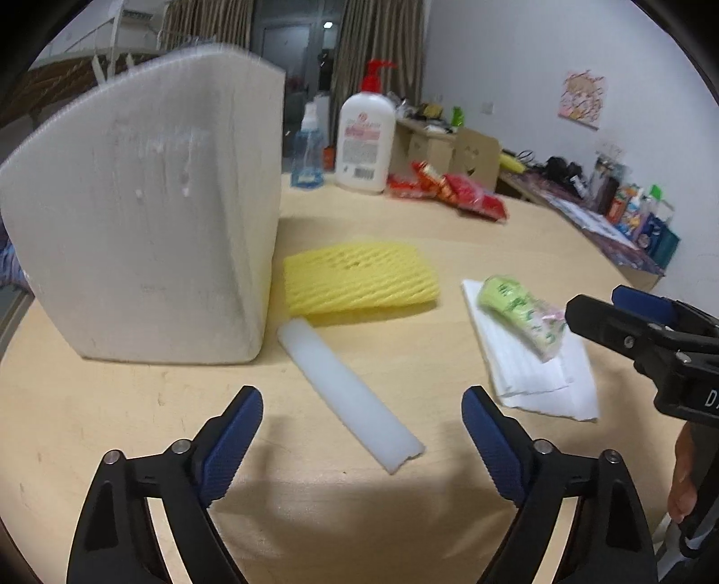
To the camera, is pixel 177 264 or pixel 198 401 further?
pixel 198 401

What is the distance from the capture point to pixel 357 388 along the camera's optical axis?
149 mm

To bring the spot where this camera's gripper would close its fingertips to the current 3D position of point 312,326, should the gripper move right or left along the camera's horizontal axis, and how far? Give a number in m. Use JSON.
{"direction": "left", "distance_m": 0.032}

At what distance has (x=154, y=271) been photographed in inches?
3.84

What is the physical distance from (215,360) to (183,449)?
0.298 ft

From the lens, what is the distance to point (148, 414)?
0.119 meters

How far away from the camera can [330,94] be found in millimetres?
2594

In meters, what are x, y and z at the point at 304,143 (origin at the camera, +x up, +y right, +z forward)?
(0.232, -0.079, 0.323)

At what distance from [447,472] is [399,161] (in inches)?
93.73

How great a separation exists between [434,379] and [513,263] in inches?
7.97

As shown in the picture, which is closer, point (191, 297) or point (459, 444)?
point (191, 297)

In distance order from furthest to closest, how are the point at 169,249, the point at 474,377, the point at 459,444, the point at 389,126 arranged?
the point at 389,126 > the point at 474,377 > the point at 459,444 > the point at 169,249

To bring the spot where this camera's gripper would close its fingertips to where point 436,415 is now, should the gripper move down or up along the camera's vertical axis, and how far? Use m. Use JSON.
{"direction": "down", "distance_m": 0.023}

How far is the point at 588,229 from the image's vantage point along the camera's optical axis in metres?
0.484

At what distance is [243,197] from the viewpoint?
103 millimetres

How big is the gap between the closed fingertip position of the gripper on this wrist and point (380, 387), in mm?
29

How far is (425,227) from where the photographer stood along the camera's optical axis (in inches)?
12.29

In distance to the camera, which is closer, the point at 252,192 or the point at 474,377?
the point at 252,192

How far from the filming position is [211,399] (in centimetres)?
13.6

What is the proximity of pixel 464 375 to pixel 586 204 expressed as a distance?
1.063 meters

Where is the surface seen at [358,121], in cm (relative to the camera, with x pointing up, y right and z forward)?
(25.0, -0.4, 30.0)

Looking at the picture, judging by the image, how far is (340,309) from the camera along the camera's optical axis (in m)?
0.177

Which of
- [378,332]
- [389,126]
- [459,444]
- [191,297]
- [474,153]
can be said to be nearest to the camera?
[191,297]

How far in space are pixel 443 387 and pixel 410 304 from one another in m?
0.073

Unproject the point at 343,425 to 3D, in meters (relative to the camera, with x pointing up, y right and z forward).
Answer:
(-0.059, -0.010, 0.137)

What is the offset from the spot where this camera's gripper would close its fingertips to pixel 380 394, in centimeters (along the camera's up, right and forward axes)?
(-1.2, 1.1, 2.2)

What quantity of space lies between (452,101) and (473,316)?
2.756 metres
